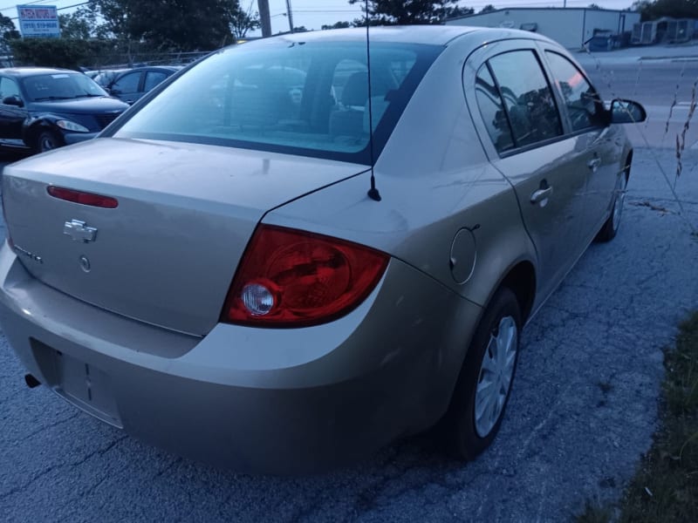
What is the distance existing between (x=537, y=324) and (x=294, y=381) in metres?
2.40

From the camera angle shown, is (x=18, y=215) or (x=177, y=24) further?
(x=177, y=24)

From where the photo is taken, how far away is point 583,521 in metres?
2.09

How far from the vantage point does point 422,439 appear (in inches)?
95.7

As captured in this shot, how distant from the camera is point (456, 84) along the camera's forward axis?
2.32 m

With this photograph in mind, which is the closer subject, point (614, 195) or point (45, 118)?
point (614, 195)

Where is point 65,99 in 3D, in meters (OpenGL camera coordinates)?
(-4.92, 2.80, -10.50)

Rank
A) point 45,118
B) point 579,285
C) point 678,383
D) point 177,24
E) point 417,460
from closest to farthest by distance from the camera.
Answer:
point 417,460 → point 678,383 → point 579,285 → point 45,118 → point 177,24

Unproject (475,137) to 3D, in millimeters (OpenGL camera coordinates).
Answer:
(481, 471, -2297)

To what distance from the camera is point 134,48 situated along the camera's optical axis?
132 ft

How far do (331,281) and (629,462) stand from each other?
156cm

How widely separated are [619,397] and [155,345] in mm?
2176

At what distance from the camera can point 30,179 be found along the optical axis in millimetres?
2154

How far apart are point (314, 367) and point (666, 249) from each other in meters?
4.14

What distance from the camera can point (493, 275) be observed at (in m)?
2.18

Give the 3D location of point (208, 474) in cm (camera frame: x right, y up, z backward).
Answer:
(-56, -85, -241)

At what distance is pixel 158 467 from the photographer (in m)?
2.45

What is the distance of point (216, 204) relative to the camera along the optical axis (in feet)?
5.68

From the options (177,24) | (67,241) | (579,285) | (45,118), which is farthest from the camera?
(177,24)

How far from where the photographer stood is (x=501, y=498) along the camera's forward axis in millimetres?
2262

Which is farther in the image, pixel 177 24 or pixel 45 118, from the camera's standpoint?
pixel 177 24

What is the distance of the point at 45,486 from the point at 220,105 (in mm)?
1674

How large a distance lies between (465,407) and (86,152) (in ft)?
5.71
